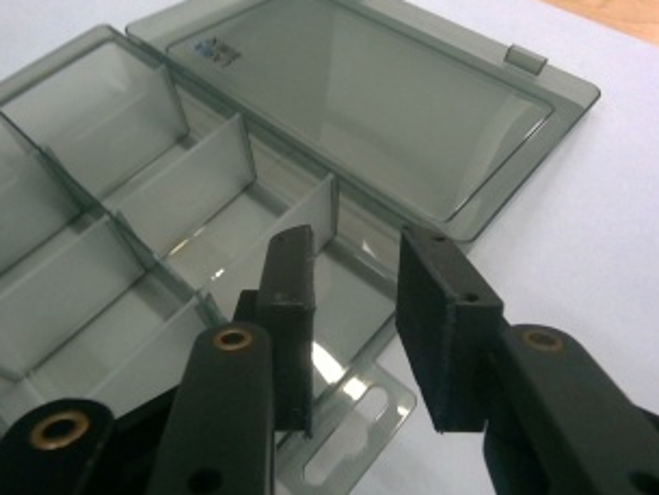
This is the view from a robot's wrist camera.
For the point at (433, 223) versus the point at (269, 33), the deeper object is the point at (269, 33).
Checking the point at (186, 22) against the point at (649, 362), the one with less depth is the point at (649, 362).
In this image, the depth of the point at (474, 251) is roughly 20 cm.
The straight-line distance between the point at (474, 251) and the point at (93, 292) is 15 cm.
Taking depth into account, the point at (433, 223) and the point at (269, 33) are 16 cm apart.
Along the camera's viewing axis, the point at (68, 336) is 18 cm out.
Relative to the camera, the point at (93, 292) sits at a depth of 17 cm.
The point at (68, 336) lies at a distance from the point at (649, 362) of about 22 cm.
